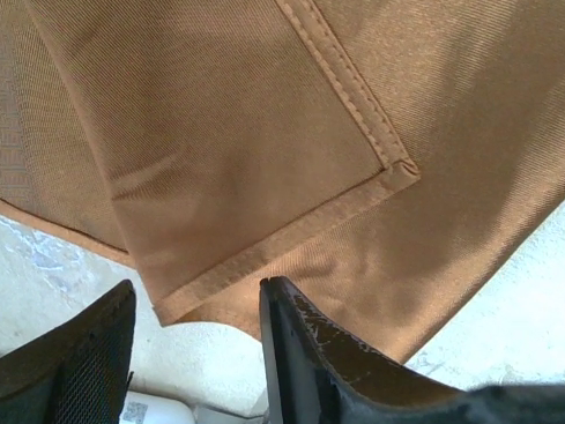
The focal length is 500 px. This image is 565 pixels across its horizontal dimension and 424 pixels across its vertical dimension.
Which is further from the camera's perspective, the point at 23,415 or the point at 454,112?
the point at 454,112

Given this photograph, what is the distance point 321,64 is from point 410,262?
75 mm

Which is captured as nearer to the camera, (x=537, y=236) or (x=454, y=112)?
(x=454, y=112)

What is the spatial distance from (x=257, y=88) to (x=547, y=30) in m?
0.074

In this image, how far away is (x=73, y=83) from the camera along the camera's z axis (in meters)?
0.142

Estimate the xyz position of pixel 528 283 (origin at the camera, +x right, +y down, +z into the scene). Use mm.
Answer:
(83, 24, 177)

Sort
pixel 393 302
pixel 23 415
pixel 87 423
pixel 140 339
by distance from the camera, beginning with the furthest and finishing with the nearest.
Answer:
pixel 140 339
pixel 393 302
pixel 87 423
pixel 23 415

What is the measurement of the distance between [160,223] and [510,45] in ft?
0.380

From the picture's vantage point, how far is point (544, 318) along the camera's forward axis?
18.7cm

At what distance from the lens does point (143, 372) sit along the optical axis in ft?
0.800

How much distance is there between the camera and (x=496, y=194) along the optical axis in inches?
6.06

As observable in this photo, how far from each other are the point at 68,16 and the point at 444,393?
5.01 inches

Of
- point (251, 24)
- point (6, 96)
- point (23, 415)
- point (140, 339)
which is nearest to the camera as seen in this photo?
point (23, 415)

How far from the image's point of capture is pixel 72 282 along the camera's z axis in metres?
0.208

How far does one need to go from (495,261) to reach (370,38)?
0.085m

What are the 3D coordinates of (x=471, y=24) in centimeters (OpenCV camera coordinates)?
(4.7, -4.6, 12.7)

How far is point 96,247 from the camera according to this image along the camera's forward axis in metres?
0.192

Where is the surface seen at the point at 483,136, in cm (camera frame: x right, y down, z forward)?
(5.6, -2.1, 14.5)

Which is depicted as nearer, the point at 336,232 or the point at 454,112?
the point at 454,112

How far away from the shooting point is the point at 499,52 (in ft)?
0.428

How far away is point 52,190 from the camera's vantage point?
6.98 inches

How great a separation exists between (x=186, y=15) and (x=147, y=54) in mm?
17

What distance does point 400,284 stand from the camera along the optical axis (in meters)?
0.178
